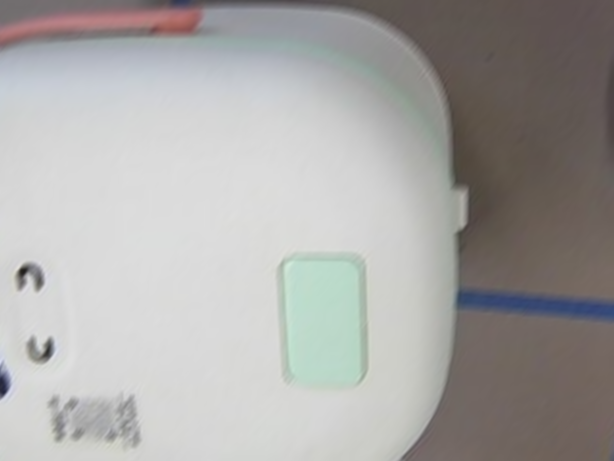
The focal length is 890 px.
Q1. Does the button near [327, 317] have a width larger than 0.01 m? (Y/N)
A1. Y.

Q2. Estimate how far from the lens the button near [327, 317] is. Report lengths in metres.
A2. 0.275 m.

